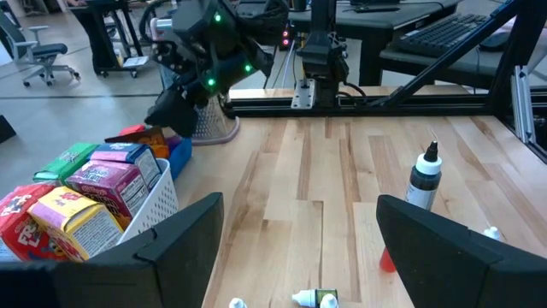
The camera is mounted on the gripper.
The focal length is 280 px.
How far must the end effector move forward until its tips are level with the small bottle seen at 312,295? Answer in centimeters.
13.1
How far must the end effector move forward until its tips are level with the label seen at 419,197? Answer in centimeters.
22.6
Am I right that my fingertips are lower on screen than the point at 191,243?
No.
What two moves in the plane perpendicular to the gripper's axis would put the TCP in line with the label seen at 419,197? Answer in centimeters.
right 17.7, down 11.8
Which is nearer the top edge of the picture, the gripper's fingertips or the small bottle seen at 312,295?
The gripper's fingertips.
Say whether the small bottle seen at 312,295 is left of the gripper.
No.
